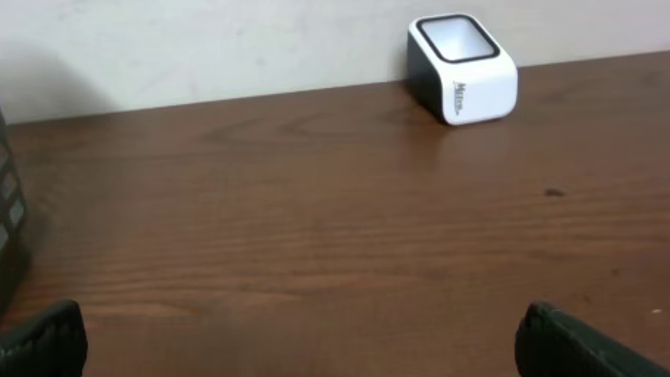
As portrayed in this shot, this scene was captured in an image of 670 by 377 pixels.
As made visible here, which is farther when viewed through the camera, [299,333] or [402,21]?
[402,21]

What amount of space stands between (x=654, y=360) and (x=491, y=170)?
201mm

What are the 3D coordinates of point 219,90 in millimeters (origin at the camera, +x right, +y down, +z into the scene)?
(-149, -126, 597)

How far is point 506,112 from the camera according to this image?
0.527m

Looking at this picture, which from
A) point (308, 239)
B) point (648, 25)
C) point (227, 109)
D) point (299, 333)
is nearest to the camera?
point (299, 333)

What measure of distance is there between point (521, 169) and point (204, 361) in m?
0.319

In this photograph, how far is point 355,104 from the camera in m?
0.571

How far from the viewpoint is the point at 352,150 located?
48.5 cm

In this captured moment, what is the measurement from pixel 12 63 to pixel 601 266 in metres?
0.631

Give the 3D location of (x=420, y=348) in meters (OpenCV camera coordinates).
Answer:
(0.049, 0.094, 0.292)

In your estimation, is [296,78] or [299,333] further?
[296,78]

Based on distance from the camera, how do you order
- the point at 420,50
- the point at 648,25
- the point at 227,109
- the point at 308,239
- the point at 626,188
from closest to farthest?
the point at 308,239 < the point at 626,188 < the point at 420,50 < the point at 227,109 < the point at 648,25

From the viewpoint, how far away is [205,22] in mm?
547

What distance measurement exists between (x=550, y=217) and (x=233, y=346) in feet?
0.856

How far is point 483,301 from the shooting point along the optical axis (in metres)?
0.320

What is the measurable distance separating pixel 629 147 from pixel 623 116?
7.2 cm

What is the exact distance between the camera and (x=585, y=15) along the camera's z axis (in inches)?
24.86

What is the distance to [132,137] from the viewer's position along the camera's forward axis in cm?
52.0

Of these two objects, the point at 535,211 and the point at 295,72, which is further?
the point at 295,72

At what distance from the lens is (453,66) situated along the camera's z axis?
0.492m

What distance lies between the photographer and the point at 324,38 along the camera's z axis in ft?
1.919

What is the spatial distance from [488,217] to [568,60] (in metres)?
0.390

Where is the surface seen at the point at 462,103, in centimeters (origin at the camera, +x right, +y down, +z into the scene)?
(13.2, -9.0, 50.5)
